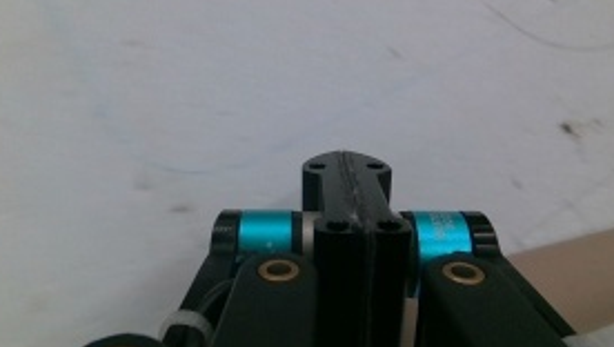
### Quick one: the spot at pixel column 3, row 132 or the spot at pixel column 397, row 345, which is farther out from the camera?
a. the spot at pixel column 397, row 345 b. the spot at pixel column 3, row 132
b

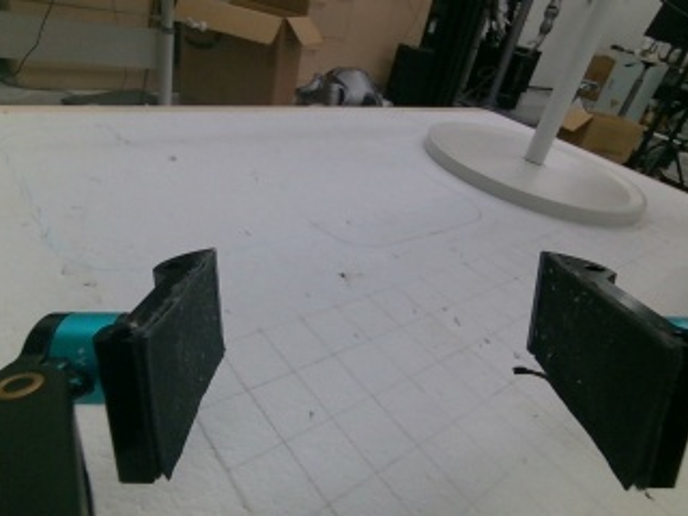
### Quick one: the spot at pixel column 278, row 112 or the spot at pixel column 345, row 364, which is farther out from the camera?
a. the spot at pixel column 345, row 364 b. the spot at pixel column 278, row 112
b

